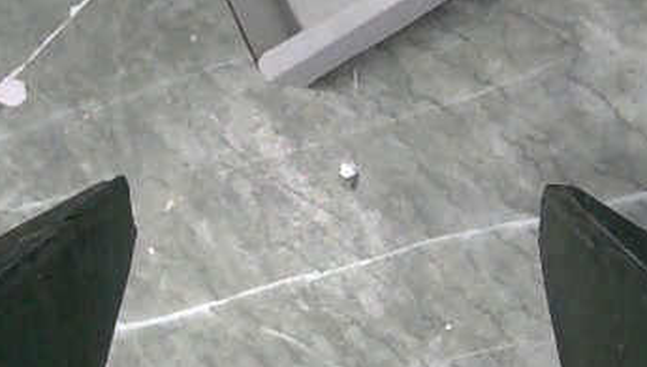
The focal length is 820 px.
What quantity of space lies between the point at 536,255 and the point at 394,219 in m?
0.045

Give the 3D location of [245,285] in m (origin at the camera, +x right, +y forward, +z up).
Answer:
(-0.025, 0.277, -0.033)

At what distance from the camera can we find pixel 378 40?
24.6 cm

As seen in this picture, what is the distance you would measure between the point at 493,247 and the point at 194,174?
10.7 cm

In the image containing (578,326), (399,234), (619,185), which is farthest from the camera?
(399,234)

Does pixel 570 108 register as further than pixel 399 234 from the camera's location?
No

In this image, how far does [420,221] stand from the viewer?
0.250m

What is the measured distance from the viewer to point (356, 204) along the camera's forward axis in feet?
0.851

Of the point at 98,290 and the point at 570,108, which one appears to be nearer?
the point at 98,290

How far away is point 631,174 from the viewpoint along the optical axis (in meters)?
0.223

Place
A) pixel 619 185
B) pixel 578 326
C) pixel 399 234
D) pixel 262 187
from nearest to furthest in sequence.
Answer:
pixel 578 326
pixel 619 185
pixel 399 234
pixel 262 187

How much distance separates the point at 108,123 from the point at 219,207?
0.185ft

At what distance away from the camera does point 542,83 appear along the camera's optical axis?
9.19 inches

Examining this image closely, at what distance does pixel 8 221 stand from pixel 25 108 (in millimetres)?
44

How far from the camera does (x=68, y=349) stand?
123 mm

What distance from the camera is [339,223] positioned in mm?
262

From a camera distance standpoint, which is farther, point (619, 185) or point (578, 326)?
point (619, 185)

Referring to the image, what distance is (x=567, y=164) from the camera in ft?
0.758

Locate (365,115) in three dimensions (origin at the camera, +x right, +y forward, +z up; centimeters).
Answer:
(1.4, 25.7, 2.2)

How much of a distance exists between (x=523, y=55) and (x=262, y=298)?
4.53 inches

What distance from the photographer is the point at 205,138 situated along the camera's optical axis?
0.283 metres

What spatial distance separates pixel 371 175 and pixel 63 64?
133 millimetres

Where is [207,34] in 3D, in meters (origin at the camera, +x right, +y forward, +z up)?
(-0.040, 0.282, 0.052)
